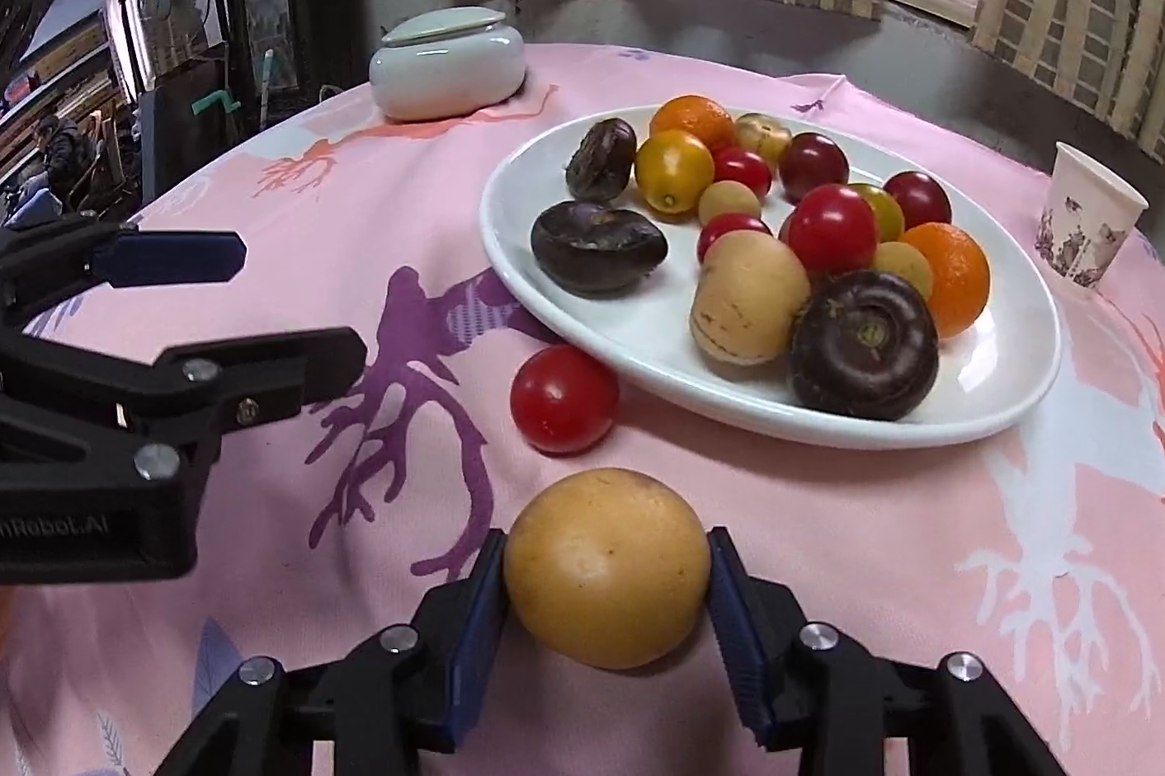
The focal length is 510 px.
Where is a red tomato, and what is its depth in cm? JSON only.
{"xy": [562, 400], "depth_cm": 13.4}
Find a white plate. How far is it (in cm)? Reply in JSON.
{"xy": [1022, 336], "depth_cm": 15.5}
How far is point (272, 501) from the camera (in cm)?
13.4
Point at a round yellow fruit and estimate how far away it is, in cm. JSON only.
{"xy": [606, 567], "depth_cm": 9.6}
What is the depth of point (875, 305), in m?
0.114
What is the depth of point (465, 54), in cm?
31.2
